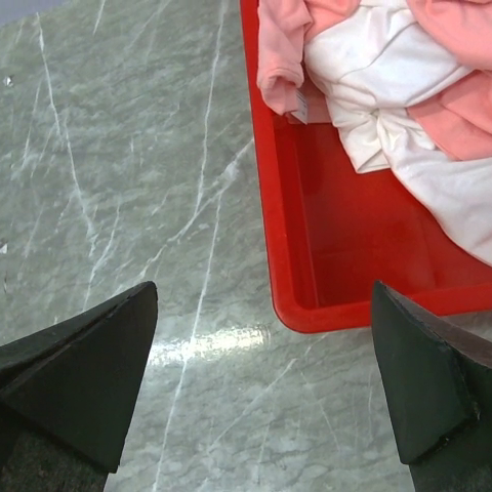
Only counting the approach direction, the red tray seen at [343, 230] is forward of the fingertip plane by 0.129 m.
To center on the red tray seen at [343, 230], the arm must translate right.
